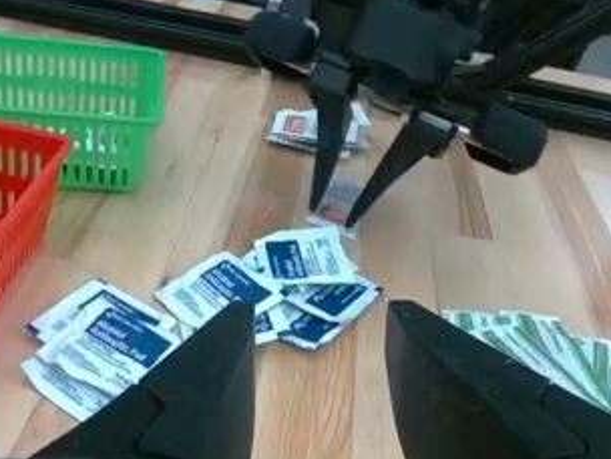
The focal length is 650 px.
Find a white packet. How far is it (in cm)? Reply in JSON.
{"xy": [218, 284], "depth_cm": 33.9}
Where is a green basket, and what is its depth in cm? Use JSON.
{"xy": [57, 85], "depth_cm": 45.7}
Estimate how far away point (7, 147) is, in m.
0.342
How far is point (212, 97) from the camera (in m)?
0.543
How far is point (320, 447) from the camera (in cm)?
27.3
